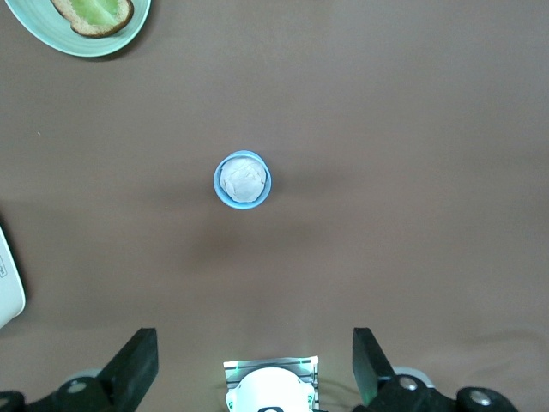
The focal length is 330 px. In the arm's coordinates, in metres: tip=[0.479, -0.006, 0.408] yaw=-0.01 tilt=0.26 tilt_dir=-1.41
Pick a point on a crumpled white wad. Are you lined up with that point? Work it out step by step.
Crumpled white wad: pixel (242, 181)
Where the gripper would land: (258, 171)
Error right in the image ≈ -0.025 m
Error up in the image ≈ -0.014 m
Image right, in the arm's axes = (cos(yaw), sin(yaw)) = (cos(-0.01), sin(-0.01)) = (1.000, -0.010)
Image up, in the arm's axes = (-sin(yaw), cos(yaw)) = (0.010, 1.000)
Move = error right * image right + error up * image up = -0.025 * (1.000, -0.010) + (-0.014) * (0.010, 1.000) = (-0.025, -0.014) m
Goal = tip + move = (0.479, -0.006) + (-0.025, -0.014) = (0.454, -0.020) m
Distance to move = sqrt((-0.025)^2 + (-0.014)^2) = 0.029 m
Lined up (within 0.02 m)? 0.029 >= 0.02, so no
